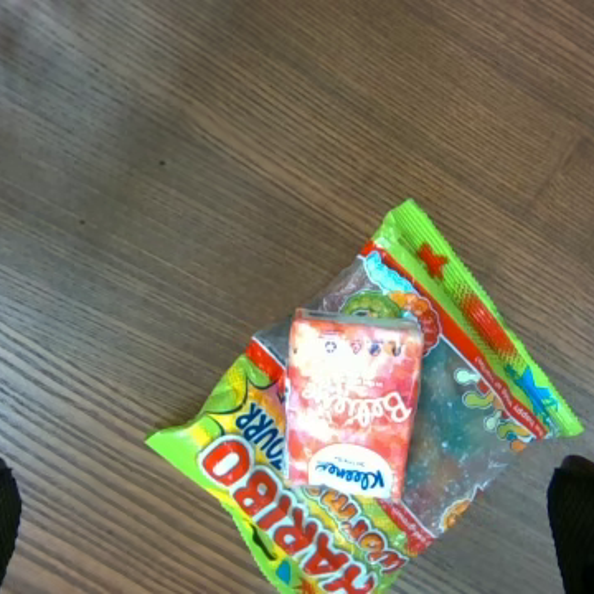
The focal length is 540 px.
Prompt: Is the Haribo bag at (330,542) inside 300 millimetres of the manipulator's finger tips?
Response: yes

